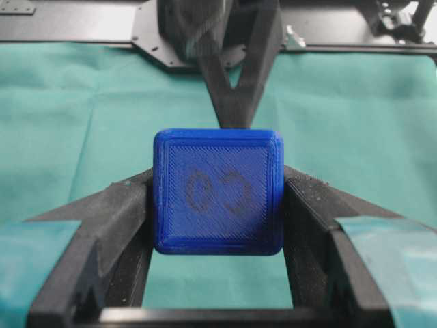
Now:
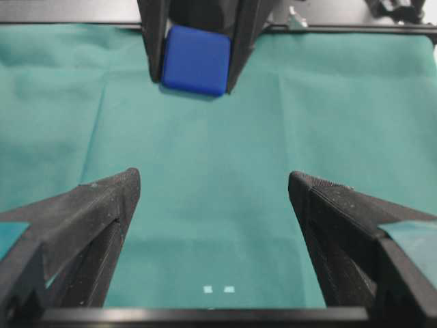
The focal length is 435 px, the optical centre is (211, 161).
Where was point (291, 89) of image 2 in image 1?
[289, 113]
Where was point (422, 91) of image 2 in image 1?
[424, 115]
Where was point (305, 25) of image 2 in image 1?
[303, 45]
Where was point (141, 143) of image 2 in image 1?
[130, 170]
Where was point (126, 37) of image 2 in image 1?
[116, 56]
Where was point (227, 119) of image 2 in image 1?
hidden
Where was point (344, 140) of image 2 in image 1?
[344, 167]
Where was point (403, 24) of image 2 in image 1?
[404, 43]
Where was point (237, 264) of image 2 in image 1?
[231, 305]
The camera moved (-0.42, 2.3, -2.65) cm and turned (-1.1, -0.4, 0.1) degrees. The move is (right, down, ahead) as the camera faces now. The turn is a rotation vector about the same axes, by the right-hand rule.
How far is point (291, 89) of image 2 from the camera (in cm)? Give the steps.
In image 1: (289, 113)
Lens distortion: small
With the camera's turn undone = (289, 113) rotated by (1.1, 0.4, -0.1) degrees = (292, 104)
Disparity in y = 104 - 89 = 15 px
Pixels from centre = 104 - 161 = -57 px
Depth = (focal length · move down - pixels from centre · move ahead) / disparity = (435 · 2.3 - (-57) · (-2.65)) / 15 = (1000.5 - 151.05) / 15 = 849.45 / 15 = 56.6 cm
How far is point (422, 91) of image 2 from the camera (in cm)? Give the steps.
In image 1: (424, 115)
Lens distortion: small
With the camera's turn undone = (424, 115) rotated by (1.1, 0.4, -0.1) degrees = (428, 106)
Disparity in y = 106 - 91 = 15 px
Pixels from centre = 106 - 161 = -55 px
Depth = (focal length · move down - pixels from centre · move ahead) / disparity = (435 · 2.3 - (-55) · (-2.65)) / 15 = (1000.5 - 145.75) / 15 = 854.75 / 15 = 57.0 cm
